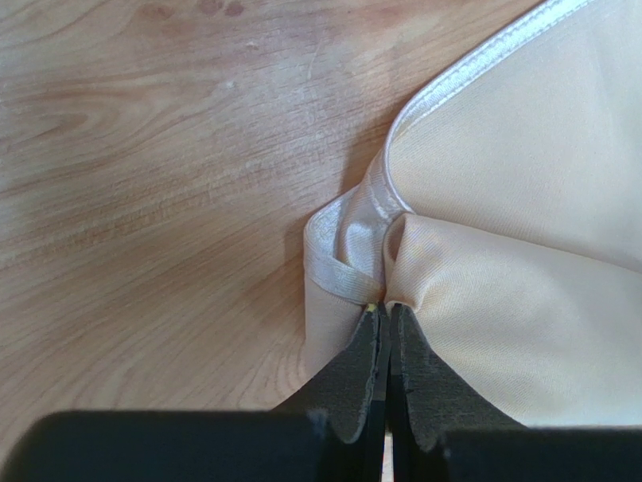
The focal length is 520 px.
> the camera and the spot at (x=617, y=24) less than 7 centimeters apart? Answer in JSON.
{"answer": false}
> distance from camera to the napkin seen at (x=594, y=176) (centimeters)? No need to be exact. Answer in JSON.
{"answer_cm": 18}
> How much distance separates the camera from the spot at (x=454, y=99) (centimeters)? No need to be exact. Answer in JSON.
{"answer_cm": 15}
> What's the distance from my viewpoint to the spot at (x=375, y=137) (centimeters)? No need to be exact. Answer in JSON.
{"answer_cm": 14}
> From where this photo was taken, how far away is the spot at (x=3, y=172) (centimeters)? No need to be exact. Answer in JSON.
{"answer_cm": 12}
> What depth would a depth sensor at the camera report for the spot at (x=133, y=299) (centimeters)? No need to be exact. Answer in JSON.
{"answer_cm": 13}
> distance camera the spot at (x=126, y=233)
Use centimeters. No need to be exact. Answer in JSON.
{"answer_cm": 13}
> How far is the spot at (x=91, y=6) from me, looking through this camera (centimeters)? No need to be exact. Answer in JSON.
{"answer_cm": 11}
